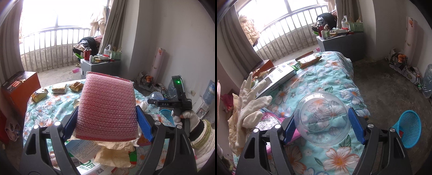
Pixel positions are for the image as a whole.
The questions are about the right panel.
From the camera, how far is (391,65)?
815 mm

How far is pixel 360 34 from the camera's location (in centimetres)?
80.1

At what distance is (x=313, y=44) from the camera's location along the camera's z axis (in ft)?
6.584

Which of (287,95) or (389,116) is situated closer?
(287,95)

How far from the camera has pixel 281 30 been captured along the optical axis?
1.499 meters

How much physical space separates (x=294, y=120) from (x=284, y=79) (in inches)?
8.04

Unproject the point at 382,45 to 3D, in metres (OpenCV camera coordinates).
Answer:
(0.833, -0.612, 0.832)

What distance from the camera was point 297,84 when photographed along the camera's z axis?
246mm

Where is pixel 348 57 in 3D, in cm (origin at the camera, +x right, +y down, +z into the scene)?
(33.8, -42.0, 101.4)

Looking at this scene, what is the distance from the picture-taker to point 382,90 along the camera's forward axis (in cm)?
69.2

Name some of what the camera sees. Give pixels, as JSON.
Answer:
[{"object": "clear plastic dome lid", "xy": [322, 119]}]

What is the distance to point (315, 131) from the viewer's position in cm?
9.8

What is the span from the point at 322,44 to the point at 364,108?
879 mm

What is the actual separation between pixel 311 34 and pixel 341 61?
2.024 meters

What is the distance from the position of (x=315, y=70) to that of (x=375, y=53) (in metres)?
1.095

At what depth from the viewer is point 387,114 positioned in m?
0.533

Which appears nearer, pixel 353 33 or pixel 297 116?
pixel 297 116

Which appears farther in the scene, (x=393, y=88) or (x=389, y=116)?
(x=393, y=88)
